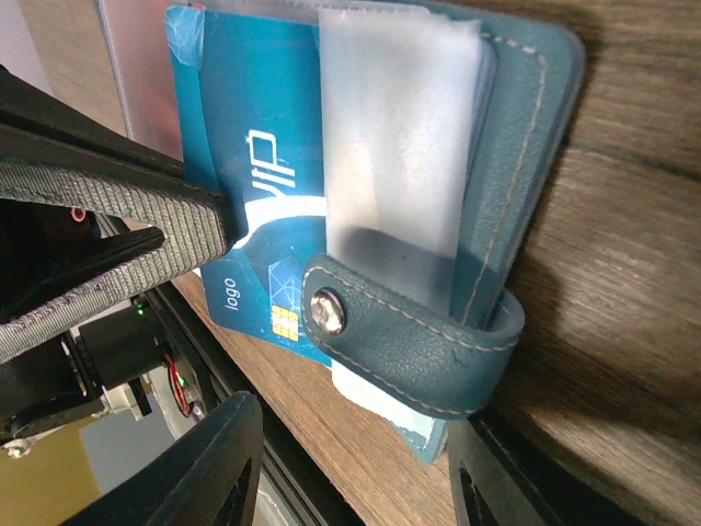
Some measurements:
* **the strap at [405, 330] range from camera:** 3 in
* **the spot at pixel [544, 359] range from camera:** 3 in
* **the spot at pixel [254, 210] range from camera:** 4 in
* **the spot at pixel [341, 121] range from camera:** 3 in
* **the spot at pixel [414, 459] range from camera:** 5 in
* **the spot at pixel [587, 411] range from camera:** 3 in
